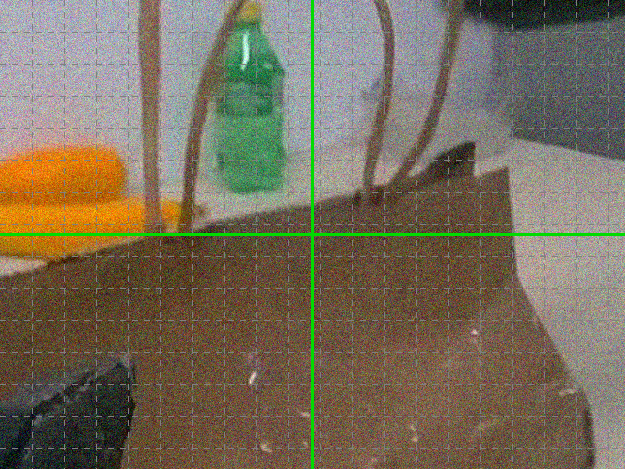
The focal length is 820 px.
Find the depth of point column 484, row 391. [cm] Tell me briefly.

Around 27.1 cm.

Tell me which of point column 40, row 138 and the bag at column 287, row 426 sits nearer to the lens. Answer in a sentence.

The bag at column 287, row 426 is closer.

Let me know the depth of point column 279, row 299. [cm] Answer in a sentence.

The camera is 24.3 cm from point column 279, row 299.

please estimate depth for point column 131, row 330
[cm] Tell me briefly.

Estimated at 21.7 cm.

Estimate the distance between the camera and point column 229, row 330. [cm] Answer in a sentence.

Point column 229, row 330 sits about 23.4 cm away.

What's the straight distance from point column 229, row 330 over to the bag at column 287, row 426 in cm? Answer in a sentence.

It comes to 3.5 cm.

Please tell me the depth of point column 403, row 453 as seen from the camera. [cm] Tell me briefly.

Approximately 25.3 cm.

